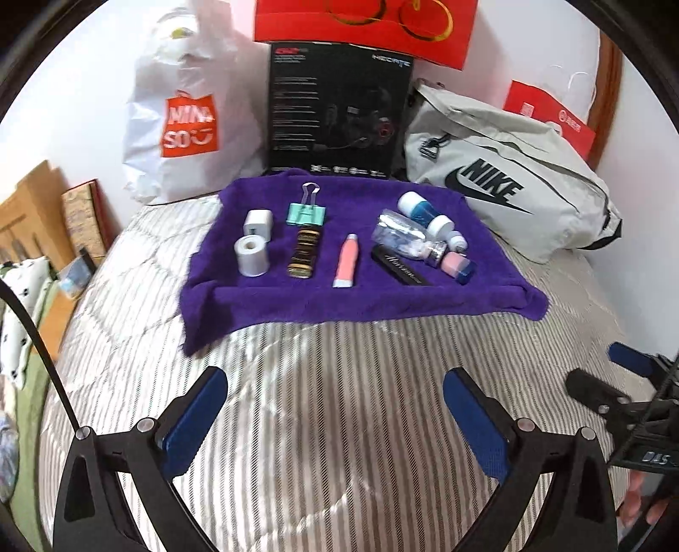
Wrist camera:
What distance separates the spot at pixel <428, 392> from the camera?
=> 19.4 centimeters or so.
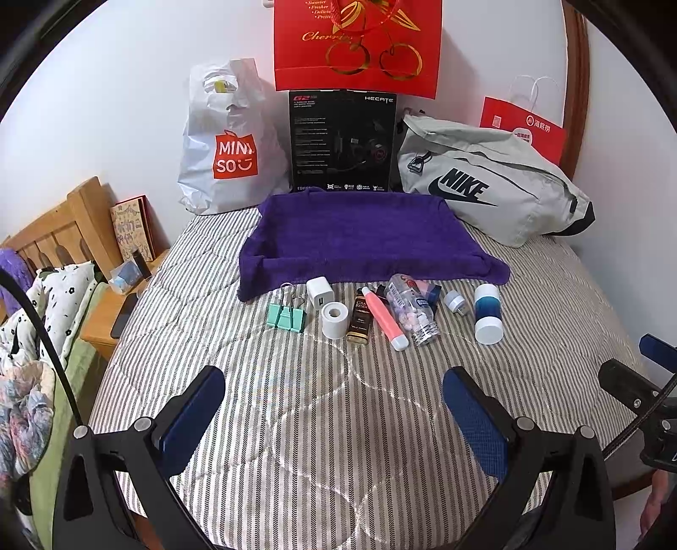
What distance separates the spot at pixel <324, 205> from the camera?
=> 47.1 centimeters or so.
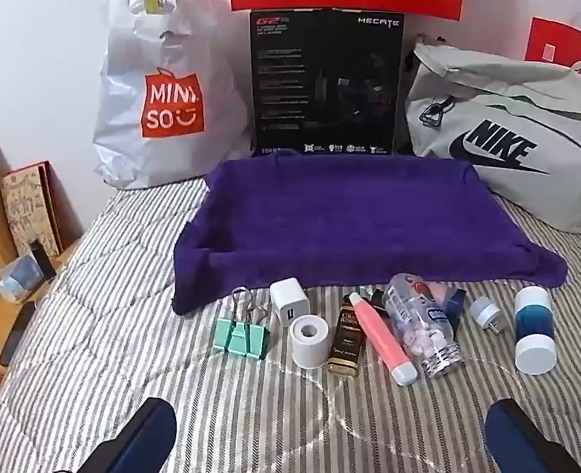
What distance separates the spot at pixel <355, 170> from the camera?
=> 48.5 centimeters or so.
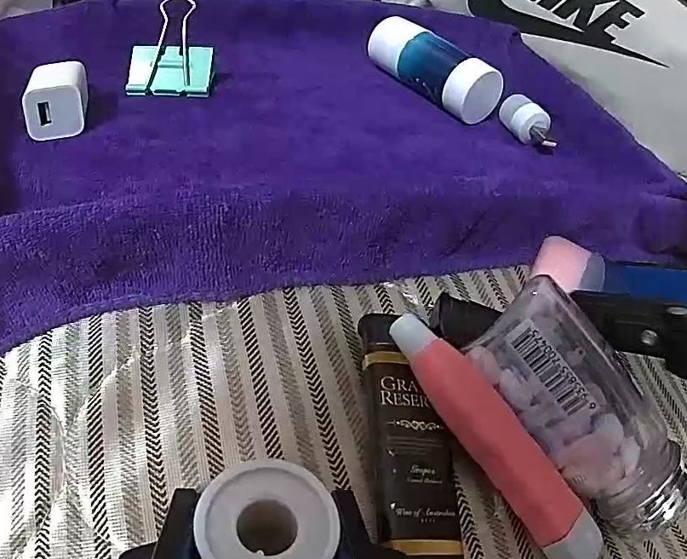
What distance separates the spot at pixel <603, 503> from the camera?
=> 13.0 centimeters or so.
